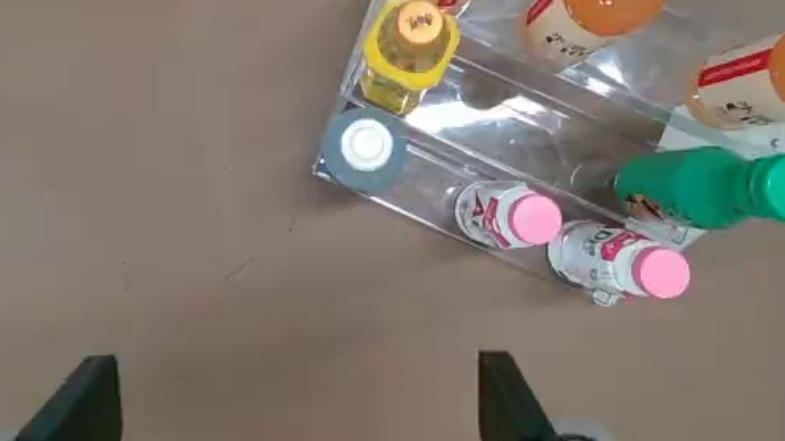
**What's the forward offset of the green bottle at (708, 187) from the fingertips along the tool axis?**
29.8 centimetres

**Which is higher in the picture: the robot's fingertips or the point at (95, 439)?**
The robot's fingertips

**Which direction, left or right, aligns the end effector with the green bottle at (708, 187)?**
Right

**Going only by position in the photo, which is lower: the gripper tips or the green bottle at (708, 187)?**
The gripper tips

